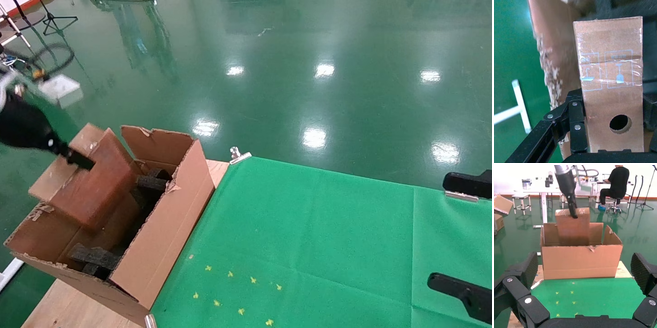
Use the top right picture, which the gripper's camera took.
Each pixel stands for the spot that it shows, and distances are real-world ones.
* **d(the spot at (x=505, y=44), the spot at (x=494, y=83)):** 7.2 inches
* **d(the spot at (x=528, y=120), the spot at (x=513, y=109)):** 3.2 inches
* **d(the spot at (x=507, y=85), the spot at (x=508, y=82)):** 0.7 inches
* **the spot at (x=528, y=120) z-depth:** 26.6 inches
